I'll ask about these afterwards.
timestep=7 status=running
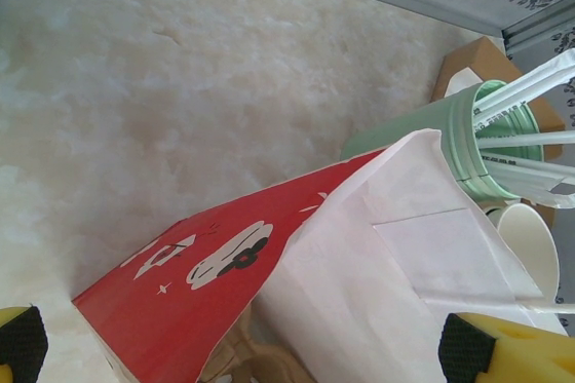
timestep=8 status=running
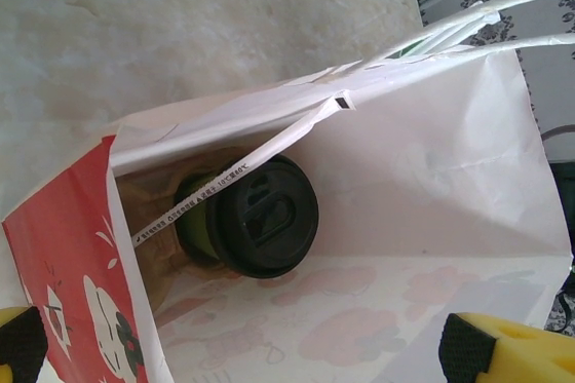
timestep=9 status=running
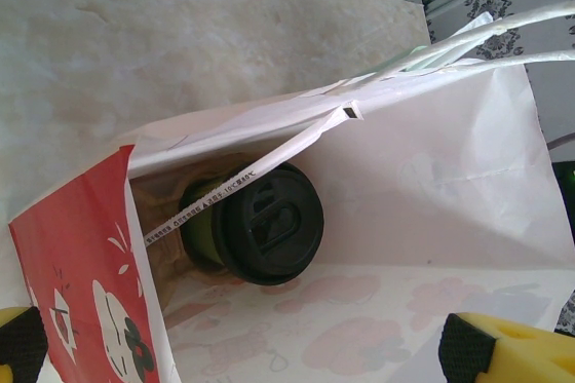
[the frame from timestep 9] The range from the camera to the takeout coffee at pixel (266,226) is 26.8 centimetres.
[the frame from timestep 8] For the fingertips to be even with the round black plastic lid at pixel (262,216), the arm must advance 16.1 centimetres.
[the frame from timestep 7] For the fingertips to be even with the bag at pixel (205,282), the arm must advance 4.6 centimetres.
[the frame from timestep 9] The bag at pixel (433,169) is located 19.6 centimetres from the end effector's fingertips.
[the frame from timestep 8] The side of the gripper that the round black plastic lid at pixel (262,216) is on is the right.
